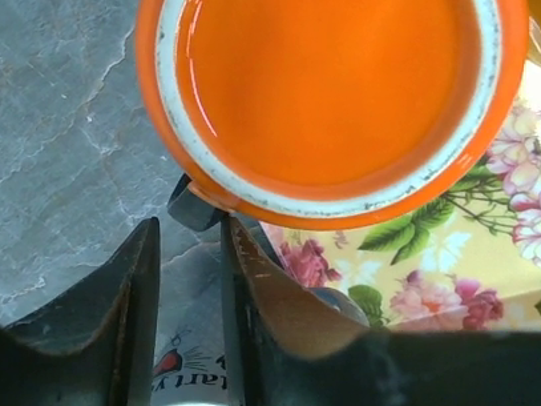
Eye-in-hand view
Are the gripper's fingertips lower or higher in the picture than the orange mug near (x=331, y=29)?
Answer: Lower.
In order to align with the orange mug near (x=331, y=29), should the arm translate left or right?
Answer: Right.
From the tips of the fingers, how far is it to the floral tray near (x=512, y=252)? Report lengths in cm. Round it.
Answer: Approximately 15 centimeters.
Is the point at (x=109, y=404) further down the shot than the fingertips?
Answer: Yes.
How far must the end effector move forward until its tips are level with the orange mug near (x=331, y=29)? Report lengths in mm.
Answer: Approximately 9 millimeters.
